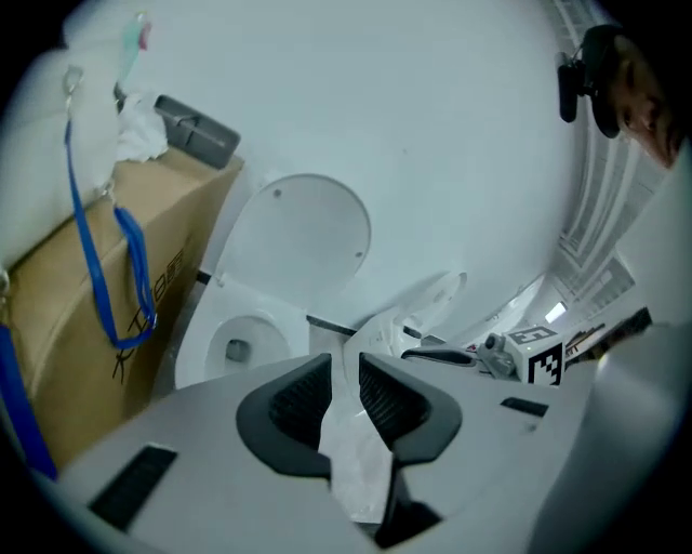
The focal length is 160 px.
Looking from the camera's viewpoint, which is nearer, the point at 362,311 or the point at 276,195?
the point at 276,195

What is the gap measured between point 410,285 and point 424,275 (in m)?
0.112

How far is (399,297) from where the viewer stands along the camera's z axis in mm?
1106

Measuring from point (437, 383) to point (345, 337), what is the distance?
1.329m

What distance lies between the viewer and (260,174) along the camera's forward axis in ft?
1.576

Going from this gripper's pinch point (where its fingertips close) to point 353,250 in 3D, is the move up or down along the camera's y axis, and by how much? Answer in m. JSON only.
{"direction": "up", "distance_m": 0.127}

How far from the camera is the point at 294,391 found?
0.070 m

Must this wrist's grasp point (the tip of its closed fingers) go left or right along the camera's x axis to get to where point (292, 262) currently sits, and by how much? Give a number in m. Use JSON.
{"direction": "left", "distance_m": 0.159}

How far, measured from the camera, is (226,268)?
41.5 centimetres

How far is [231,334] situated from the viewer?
0.432 m

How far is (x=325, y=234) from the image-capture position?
43.1 centimetres

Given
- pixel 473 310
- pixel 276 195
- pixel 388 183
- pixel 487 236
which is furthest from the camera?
pixel 473 310

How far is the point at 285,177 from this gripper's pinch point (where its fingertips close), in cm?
36.5

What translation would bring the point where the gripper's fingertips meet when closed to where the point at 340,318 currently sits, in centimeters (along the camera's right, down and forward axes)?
(-4.1, 26.1, 104.4)

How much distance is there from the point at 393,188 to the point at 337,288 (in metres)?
0.446

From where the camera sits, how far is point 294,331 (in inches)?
21.13

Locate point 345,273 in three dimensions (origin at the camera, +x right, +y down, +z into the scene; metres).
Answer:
(0.003, -0.006, 0.529)

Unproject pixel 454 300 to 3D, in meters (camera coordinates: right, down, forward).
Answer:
(0.847, 0.195, 1.119)

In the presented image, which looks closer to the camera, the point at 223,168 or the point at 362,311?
the point at 223,168

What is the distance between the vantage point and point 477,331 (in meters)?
2.470

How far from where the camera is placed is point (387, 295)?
42.15 inches

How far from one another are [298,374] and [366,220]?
417mm

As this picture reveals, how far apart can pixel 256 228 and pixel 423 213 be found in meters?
0.686

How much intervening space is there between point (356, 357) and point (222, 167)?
120.5 cm

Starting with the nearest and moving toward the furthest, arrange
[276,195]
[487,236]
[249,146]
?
[276,195] < [249,146] < [487,236]

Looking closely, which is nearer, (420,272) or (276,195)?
(276,195)

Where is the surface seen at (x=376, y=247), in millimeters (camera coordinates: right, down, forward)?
(156, -135, 781)
